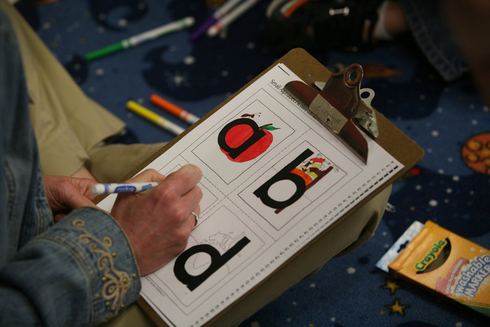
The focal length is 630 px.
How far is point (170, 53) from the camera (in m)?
0.91
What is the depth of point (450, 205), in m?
0.73
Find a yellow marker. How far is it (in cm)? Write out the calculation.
Pixel: (153, 117)
Edges: (126, 103), (181, 132)
Size in pixels = sqrt((181 - 126)^2 + (132 - 103)^2) = 62 px
Real size: about 8.3 cm
Depth = focal length * real size / size in pixels = 630 * 8.3 / 62 = 84.3 cm
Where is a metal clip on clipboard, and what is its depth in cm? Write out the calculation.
Pixel: (340, 107)
Edges: (308, 75), (375, 137)
Size in pixels = sqrt((375 - 308)^2 + (137 - 75)^2) = 91 px
Real size: about 7.7 cm
Depth = focal length * real size / size in pixels = 630 * 7.7 / 91 = 53.3 cm
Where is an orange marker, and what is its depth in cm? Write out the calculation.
Pixel: (173, 108)
Edges: (150, 96), (196, 121)
Size in pixels = sqrt((196 - 150)^2 + (121 - 96)^2) = 52 px
Real size: about 7.0 cm
Depth = focal length * real size / size in pixels = 630 * 7.0 / 52 = 84.8 cm
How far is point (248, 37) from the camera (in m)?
0.91
